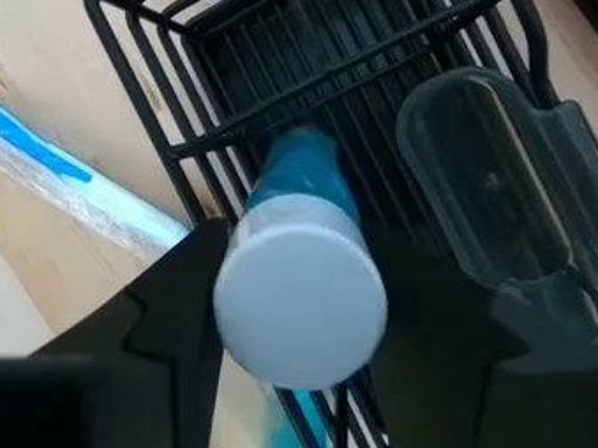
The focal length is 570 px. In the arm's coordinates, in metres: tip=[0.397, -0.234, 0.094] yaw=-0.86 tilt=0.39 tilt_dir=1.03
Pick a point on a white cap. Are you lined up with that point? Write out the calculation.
White cap: pixel (299, 274)
Going straight down, the gripper lands at: (290, 241)
Error right in the picture ≈ 0.003 m
Error up in the picture ≈ 0.002 m
Picture right, in the arm's axes = (cos(yaw), sin(yaw)) = (cos(-0.86), sin(-0.86)) = (0.652, -0.758)
Picture up, in the arm's axes = (-sin(yaw), cos(yaw)) = (0.758, 0.652)
Move = error right · picture right + error up · picture up = 0.003 · (0.652, -0.758) + 0.002 · (0.758, 0.652) = (0.003, -0.001) m
Goal = tip + move = (0.397, -0.234) + (0.003, -0.001) = (0.400, -0.235) m
Length of the move = √(0.003² + (-0.001)²) = 0.003 m
Lined up (within 0.02 m)? 0.003 < 0.02, so yes
